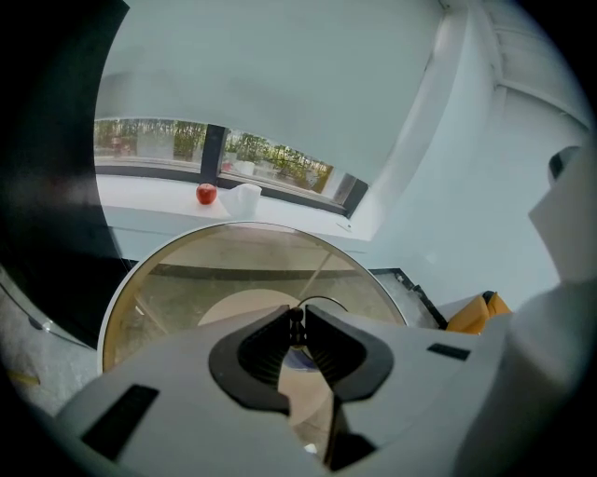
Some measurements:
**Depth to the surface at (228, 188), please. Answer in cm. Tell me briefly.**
Roughly 65.8 centimeters from the viewpoint.

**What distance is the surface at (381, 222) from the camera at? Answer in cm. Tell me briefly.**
The camera is 76.7 centimeters from the surface at (381, 222).

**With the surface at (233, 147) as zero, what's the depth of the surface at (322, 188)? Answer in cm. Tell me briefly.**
My estimate is 36.7 centimeters.

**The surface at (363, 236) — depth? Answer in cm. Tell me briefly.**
It's roughly 84.0 centimeters from the lens.

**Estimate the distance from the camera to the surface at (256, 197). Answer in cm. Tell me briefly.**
Roughly 53.7 centimeters from the viewpoint.

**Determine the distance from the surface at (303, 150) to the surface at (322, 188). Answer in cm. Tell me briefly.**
approx 51.4 centimeters

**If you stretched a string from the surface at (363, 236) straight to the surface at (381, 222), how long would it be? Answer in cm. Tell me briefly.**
Best guess: 14.3 centimeters.

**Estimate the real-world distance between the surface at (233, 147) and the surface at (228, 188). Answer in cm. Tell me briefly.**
27.1 centimeters or so.

